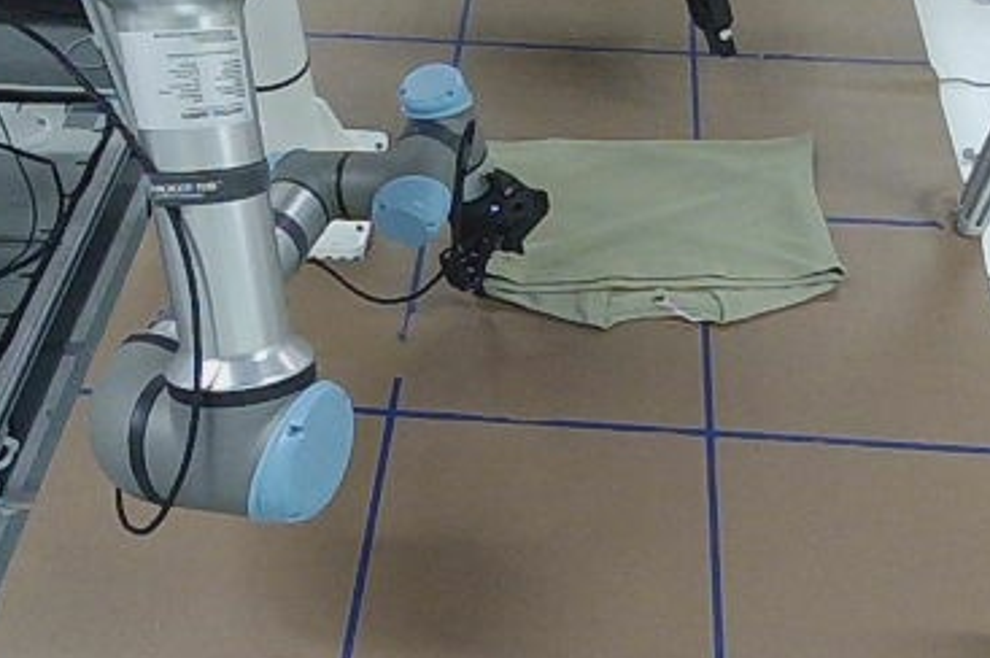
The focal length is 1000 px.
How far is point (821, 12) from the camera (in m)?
1.781
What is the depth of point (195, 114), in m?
0.671
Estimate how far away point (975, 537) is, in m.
1.152
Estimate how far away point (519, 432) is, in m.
1.234
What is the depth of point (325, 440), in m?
0.790
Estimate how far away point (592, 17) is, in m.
1.765
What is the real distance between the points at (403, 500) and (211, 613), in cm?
24.9
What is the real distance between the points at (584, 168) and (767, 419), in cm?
50.9
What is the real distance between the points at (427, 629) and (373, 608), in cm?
6.5
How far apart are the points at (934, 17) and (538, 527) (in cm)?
144.3
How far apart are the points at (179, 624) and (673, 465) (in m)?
0.596
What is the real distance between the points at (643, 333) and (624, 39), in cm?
67.5
